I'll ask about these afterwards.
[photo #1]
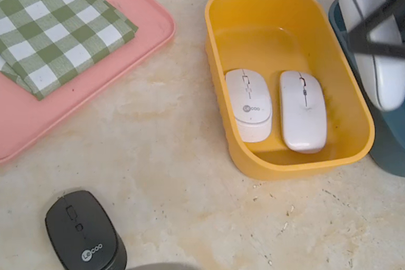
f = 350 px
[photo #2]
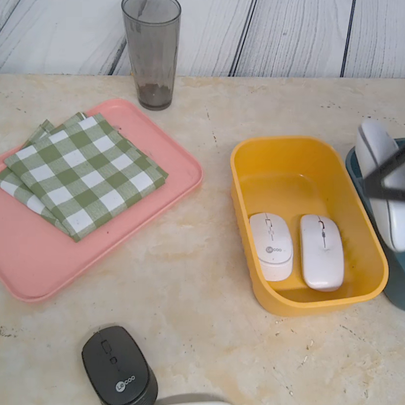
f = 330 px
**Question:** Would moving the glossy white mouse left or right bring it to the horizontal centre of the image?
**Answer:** Left

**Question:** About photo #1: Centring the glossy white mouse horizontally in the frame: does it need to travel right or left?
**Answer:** Left

